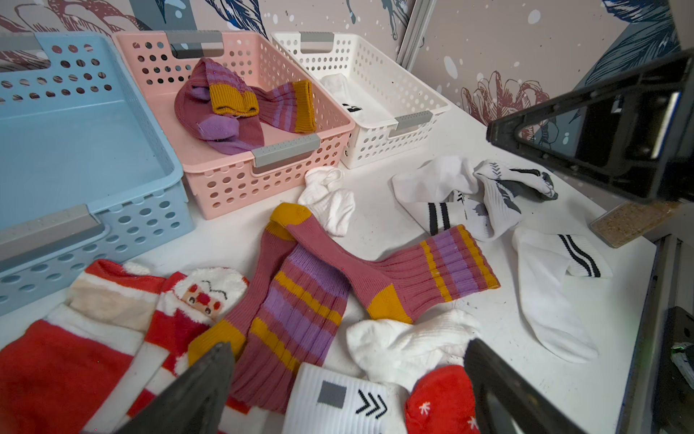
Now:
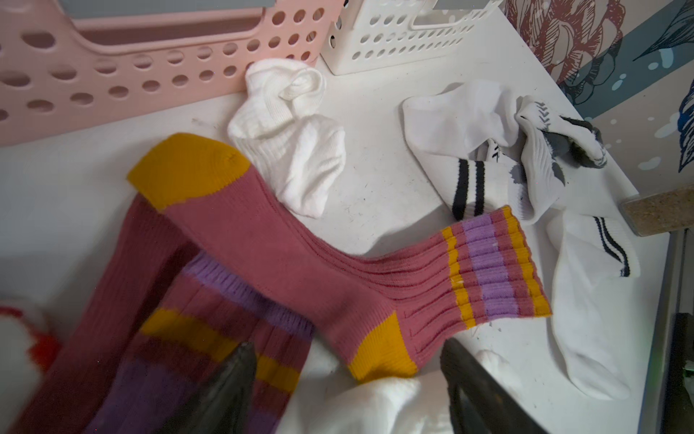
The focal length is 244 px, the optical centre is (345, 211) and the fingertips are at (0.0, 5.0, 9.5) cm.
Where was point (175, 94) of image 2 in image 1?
[274, 189]
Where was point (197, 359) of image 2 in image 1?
[294, 297]
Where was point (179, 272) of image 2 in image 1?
[285, 258]
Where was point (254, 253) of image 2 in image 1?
[317, 245]
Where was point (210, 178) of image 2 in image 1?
[298, 217]
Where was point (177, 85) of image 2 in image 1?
[276, 185]
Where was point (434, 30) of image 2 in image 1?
[403, 136]
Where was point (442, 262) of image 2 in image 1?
[422, 260]
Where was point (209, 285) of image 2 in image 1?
[297, 266]
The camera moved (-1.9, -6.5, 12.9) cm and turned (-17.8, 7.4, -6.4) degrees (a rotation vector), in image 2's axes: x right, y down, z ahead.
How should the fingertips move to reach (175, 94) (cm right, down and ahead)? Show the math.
Match in image 1: (274, 189)
Lens distortion: small
With the camera's turn undone = (274, 189) rotated by (17.8, -7.4, 6.4) degrees = (238, 93)
Disparity in x = 238 - 175 = 63 px
Pixels from centre = 238 - 345 = -107 px
Depth = (focal length · move right - pixels from centre · move ahead) / disparity = (244 · (-1.9) - (-107) · 12.9) / 63 = (-463.6 - (-1380.3)) / 63 = 916.7 / 63 = 14.6 cm
Right of the camera ≈ -10.2 cm
Down from the camera ≈ -6.5 cm
From the fingertips = (right, down, depth) - fingertips = (-10.2, -6.5, 14.6) - (0.0, 5.0, 9.5) = (-10.2, -11.5, 5.1) cm
Between the fingers? no
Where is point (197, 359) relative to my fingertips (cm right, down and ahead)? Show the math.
Match in image 1: (294, 297)
Lens distortion: small
With the camera's turn undone = (294, 297) rotated by (17.8, -7.4, 6.4) degrees = (259, 212)
Disparity in y = 212 - 359 = -147 px
Pixels from centre = 212 - 211 = 1 px
Depth = (focal length · move down - pixels from centre · move ahead) / disparity = (244 · (-6.5) - 1 · 12.9) / (-147) = (-1586 - 12.9) / (-147) = -1598.9 / (-147) = 10.9 cm
Right of the camera ≈ -6.6 cm
Down from the camera ≈ 6.2 cm
From the fingertips = (right, down, depth) - fingertips = (-6.6, 6.2, 10.9) - (0.0, 5.0, 9.5) = (-6.6, 1.2, 1.4) cm
Between the fingers? no
